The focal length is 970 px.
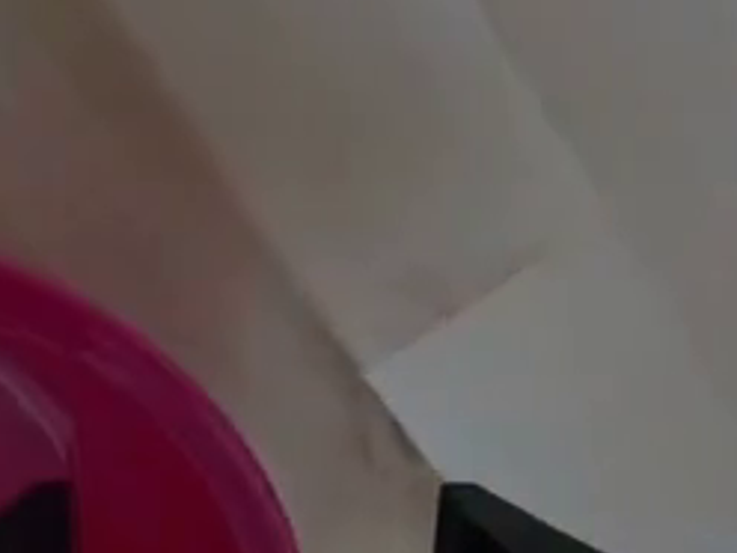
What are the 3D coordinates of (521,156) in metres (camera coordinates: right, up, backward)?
(0.023, 0.018, -0.159)

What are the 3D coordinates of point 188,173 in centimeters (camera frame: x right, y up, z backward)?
(-2.8, 1.6, -14.9)

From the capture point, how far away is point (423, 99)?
0.15 metres

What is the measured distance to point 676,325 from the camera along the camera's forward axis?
0.18 metres

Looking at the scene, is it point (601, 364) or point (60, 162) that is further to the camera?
point (601, 364)

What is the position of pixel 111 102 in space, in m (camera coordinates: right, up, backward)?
(-0.039, 0.026, -0.143)

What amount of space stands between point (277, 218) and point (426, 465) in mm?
55

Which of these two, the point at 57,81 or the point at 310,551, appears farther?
the point at 310,551

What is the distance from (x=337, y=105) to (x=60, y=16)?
0.142 ft

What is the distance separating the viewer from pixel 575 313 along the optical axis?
172 millimetres

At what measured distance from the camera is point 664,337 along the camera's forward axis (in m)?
0.18

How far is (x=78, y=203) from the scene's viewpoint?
0.15 metres

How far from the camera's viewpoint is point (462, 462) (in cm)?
17.9

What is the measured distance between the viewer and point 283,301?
6.32 inches

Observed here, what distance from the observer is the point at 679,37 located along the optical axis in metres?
0.16

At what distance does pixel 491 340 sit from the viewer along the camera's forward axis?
171 mm

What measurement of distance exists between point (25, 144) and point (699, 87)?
10.3cm

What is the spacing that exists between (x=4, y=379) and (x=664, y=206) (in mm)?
108

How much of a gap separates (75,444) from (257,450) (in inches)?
1.44

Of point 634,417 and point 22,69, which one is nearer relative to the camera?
point 22,69

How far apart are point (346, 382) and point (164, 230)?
0.04m
